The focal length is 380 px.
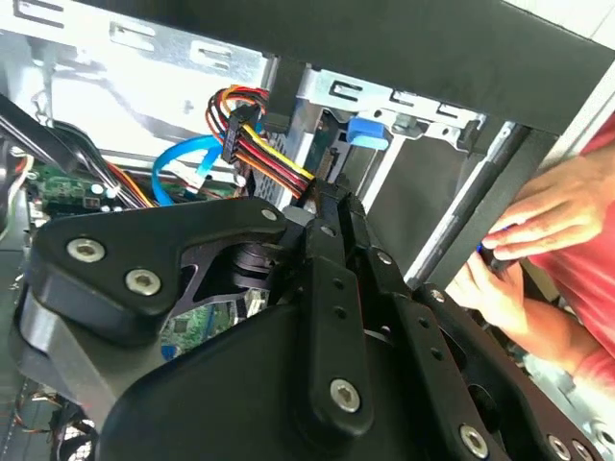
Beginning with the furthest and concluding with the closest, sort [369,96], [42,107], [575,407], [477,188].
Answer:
[575,407] > [42,107] > [477,188] > [369,96]

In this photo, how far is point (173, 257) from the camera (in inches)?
3.06

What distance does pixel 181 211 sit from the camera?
92 mm

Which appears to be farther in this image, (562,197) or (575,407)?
(575,407)

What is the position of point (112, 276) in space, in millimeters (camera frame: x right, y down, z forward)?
(-34, 8, 67)

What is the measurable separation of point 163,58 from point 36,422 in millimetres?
395

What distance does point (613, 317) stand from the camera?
1.979 ft

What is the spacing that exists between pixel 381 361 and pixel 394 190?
196mm

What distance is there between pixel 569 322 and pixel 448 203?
2.143 ft

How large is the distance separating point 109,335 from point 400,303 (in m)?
0.066

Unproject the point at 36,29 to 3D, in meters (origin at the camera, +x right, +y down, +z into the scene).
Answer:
(-0.072, -0.054, 0.101)

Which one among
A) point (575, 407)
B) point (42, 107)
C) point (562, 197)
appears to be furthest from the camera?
point (575, 407)

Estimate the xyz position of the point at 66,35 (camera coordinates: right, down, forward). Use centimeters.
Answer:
(-6.6, -5.3, 10.3)

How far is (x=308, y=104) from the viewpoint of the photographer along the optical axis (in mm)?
174

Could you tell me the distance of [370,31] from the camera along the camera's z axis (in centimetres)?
11.8

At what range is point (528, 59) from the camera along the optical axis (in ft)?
0.454

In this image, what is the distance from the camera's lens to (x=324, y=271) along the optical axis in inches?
3.64

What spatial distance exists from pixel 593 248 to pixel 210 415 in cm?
73.6

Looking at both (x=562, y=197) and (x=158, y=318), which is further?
(x=562, y=197)

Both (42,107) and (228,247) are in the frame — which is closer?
(228,247)

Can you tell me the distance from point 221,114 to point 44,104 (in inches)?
4.77

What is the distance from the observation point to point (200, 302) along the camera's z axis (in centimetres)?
10.1

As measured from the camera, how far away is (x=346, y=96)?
13.5 cm
